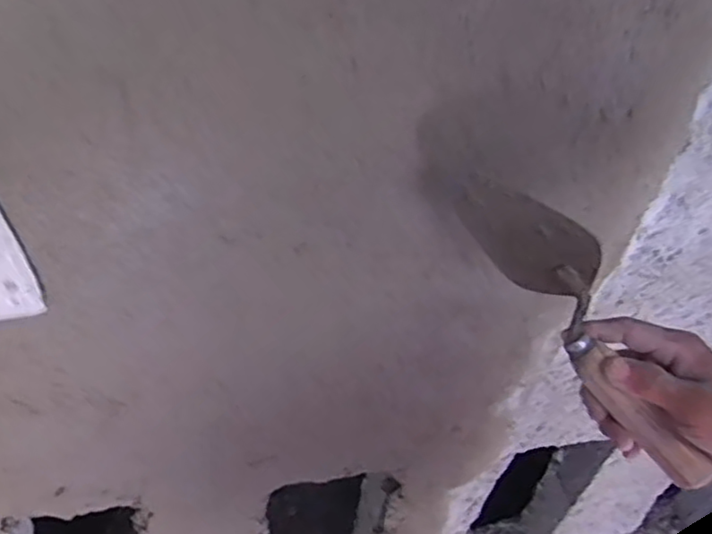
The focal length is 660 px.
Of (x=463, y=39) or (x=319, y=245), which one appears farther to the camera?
(x=319, y=245)

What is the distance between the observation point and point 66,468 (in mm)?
673

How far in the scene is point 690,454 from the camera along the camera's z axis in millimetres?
468

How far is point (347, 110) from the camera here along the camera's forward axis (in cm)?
45.4

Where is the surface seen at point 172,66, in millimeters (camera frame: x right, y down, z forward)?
(-115, -126, 406)

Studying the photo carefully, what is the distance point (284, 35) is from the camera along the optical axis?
408mm

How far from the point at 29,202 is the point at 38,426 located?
0.896 feet

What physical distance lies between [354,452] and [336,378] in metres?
0.169

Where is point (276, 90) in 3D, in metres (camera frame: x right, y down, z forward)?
(-0.053, -0.117, 0.432)

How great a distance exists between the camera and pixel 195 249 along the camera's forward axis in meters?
0.511

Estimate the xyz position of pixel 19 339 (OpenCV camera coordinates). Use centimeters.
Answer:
(-28.3, 6.1, 53.6)

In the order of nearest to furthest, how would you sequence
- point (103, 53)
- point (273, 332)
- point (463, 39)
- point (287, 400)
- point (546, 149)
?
point (103, 53)
point (463, 39)
point (546, 149)
point (273, 332)
point (287, 400)

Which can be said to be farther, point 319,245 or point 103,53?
point 319,245

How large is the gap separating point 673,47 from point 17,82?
1.460 ft

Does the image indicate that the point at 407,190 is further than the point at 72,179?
Yes

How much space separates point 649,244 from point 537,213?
0.800 ft

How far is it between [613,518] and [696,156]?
2.546ft

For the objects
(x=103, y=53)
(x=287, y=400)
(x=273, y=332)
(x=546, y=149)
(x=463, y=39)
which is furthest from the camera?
(x=287, y=400)

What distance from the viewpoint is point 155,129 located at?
433 millimetres

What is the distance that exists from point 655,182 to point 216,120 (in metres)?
0.376

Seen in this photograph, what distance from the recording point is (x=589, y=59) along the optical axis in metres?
0.473

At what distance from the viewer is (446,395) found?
0.741 meters

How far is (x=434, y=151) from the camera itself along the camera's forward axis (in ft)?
1.643
